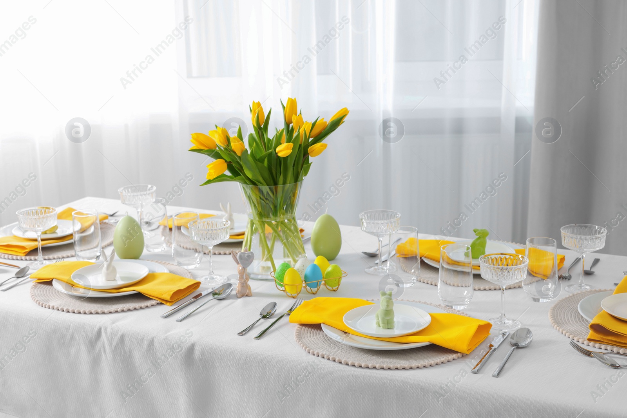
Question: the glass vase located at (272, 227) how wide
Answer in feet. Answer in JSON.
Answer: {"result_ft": 0.4}

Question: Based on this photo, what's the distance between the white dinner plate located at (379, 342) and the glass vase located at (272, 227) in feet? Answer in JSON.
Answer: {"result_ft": 1.6}

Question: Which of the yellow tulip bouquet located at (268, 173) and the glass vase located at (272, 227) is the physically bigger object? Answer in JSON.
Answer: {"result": "yellow tulip bouquet"}

